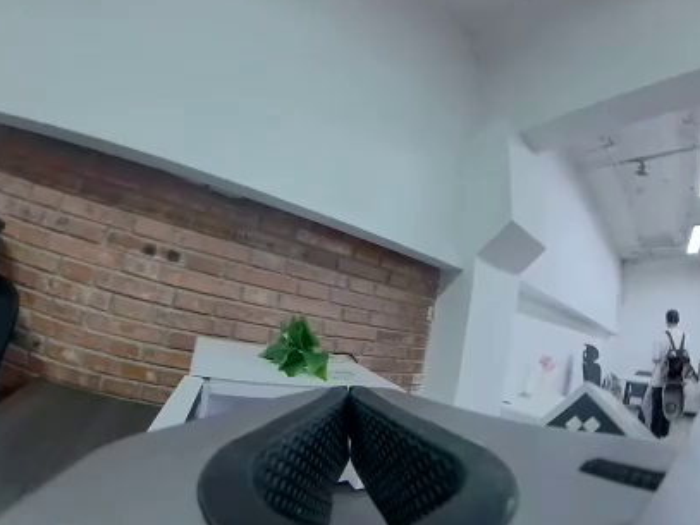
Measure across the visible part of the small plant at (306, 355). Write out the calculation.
Physical span ≈ 12.9 cm
Endpoints: (278, 333), (327, 372)
Apparent span = √((327 - 278)² + (372 - 333)²) = 63 px
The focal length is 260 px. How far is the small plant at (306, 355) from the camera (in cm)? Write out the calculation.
Distance from the camera = focal length · physical span / apparent span = 260 · 12.9 / 63 = 53.2 cm
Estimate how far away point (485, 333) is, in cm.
101.5
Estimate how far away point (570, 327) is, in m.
2.228
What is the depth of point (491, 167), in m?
1.027
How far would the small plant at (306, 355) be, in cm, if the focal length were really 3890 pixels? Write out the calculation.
Distance from the camera = focal length · physical span / apparent span = 3890 · 12.9 / 63 = 796.5 cm
